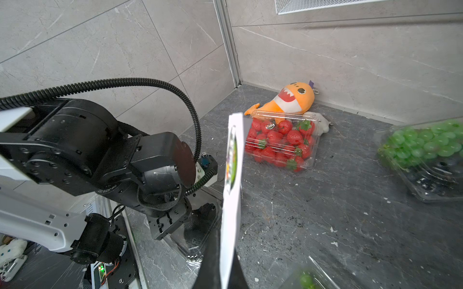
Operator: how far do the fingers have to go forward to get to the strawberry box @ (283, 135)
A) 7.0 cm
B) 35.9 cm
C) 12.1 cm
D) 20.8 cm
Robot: B
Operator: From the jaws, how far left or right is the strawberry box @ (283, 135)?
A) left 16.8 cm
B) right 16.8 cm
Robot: B
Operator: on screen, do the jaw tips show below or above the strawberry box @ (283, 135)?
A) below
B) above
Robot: A
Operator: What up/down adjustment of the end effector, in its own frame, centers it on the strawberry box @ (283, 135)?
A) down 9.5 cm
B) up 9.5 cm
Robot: A
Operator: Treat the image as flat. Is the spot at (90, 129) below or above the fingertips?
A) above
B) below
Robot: A
